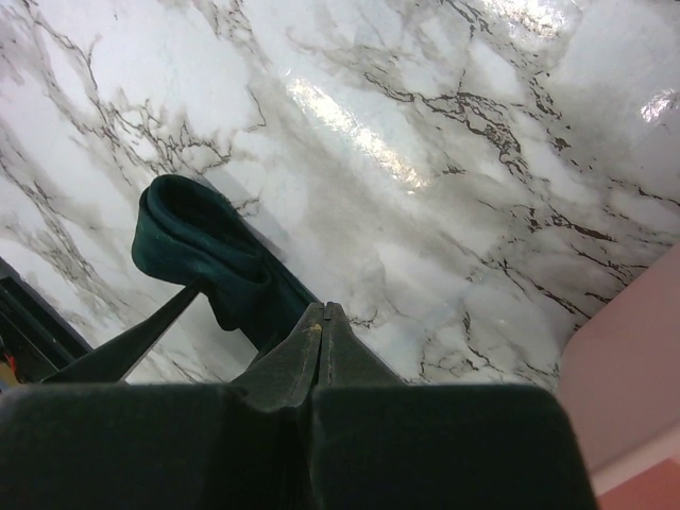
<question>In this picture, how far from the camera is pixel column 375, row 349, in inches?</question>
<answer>7.9 in</answer>
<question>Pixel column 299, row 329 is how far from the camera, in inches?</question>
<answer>4.5 in</answer>
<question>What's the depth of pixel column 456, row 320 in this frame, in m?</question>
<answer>0.177 m</answer>
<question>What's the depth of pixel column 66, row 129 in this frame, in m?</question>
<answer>0.240 m</answer>
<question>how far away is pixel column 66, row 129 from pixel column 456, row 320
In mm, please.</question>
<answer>241 mm</answer>
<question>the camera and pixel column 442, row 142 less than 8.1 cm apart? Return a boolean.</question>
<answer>false</answer>
